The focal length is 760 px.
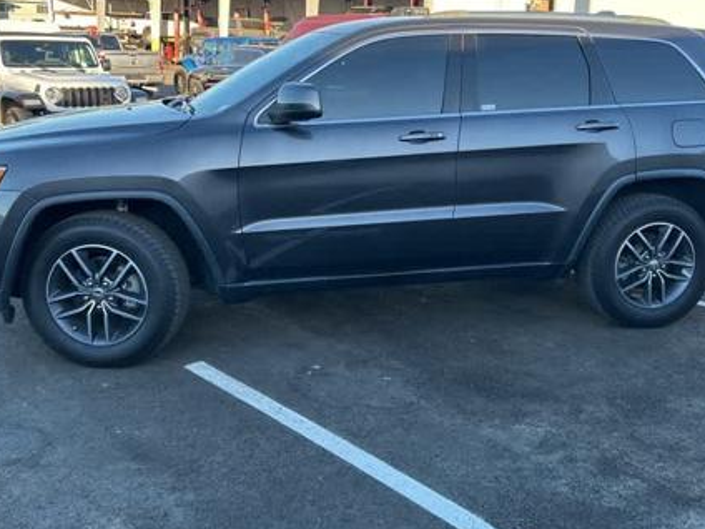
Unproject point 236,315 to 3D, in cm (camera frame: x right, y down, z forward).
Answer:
(-76, 33, 506)

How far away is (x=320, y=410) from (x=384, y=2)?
1534 inches

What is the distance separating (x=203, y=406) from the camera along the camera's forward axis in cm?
385

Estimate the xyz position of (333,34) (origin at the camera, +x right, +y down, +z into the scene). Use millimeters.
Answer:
(-111, -1337, 4371)

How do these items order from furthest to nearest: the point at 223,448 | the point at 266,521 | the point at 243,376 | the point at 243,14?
the point at 243,14, the point at 243,376, the point at 223,448, the point at 266,521

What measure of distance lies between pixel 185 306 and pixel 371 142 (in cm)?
136

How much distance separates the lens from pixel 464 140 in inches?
167

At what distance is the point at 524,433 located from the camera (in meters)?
3.57

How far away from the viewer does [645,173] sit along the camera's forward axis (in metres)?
4.55

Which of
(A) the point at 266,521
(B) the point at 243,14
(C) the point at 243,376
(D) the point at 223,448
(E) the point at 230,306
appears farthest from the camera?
(B) the point at 243,14

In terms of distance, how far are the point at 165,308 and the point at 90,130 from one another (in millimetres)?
1035

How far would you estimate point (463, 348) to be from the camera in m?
4.53

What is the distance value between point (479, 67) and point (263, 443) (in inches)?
94.5

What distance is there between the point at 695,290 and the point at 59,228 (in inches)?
151

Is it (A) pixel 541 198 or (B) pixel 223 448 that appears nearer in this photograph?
(B) pixel 223 448

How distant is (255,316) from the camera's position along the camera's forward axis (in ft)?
16.5

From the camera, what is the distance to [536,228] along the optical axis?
444 cm

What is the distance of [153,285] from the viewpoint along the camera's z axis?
415cm

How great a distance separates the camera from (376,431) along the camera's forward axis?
359 centimetres

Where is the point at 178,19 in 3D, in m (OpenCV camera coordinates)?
(-10.51, -14.84, 45.78)

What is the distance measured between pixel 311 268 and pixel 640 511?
208cm

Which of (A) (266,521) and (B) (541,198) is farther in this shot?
(B) (541,198)
